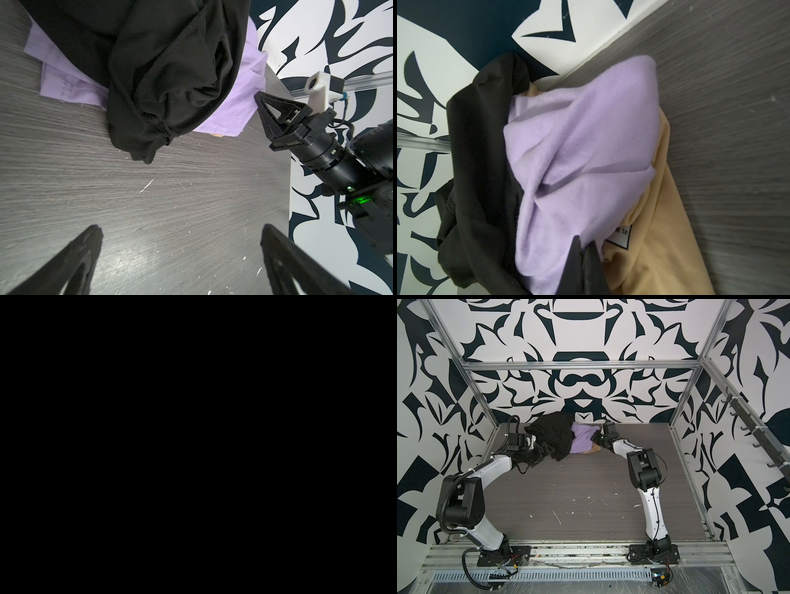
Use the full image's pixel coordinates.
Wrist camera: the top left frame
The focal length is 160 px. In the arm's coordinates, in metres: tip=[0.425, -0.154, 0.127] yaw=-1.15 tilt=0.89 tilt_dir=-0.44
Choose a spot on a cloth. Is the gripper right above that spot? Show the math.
Cloth: pixel (231, 112)
Where the gripper would land: (105, 198)
Gap right in the picture ≈ 0.200 m
Gap up in the picture ≈ 0.111 m
Picture right, in the arm's axes = (cos(yaw), sin(yaw)) = (cos(-1.15), sin(-1.15)) = (0.408, -0.913)
Picture up, in the arm's axes = (-sin(yaw), cos(yaw)) = (0.913, 0.408)
Move = gap right * picture right + gap up * picture up = 0.200 * (0.408, -0.913) + 0.111 * (0.913, 0.408) = (0.183, -0.137) m
Goal = tip + move = (0.425, -0.154) + (0.183, -0.137) = (0.608, -0.291) m
Length of the move = sqrt(0.183^2 + (-0.137)^2) = 0.229 m
Lined up (within 0.02 m)? 0.229 >= 0.02, so no
